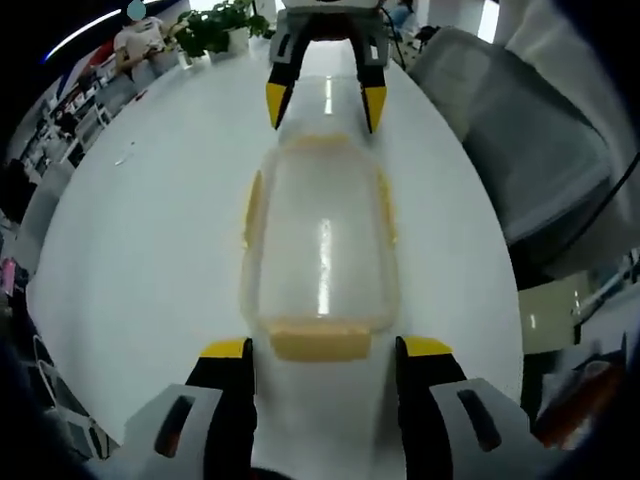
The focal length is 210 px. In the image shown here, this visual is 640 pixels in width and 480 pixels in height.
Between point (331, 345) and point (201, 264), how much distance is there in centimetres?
12.3

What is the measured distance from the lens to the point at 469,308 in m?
0.136

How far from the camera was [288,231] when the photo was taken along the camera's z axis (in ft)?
0.551

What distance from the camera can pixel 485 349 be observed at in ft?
0.390

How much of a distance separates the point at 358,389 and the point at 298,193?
164 mm

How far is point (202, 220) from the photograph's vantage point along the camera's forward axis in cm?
17.6

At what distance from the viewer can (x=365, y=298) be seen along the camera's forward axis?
0.144 m

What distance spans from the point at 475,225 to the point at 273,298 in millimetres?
192

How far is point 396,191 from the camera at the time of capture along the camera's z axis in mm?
185

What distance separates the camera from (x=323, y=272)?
15.3 centimetres

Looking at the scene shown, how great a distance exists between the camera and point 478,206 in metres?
0.178

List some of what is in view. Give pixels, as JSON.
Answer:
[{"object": "grey mesh chair", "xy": [520, 150]}, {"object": "potted plant", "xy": [215, 25]}, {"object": "white table", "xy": [140, 260]}, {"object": "clear plastic food container", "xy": [318, 250]}]

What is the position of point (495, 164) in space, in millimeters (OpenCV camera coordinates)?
(221, -100, 196)

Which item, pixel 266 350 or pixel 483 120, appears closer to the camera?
pixel 266 350

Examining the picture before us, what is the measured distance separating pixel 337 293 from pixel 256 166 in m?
0.150

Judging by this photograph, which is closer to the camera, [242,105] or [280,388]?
[280,388]

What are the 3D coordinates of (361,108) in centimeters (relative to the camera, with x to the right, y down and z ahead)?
(5.0, -18.5, 25.2)

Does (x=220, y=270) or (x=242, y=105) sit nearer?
(x=220, y=270)
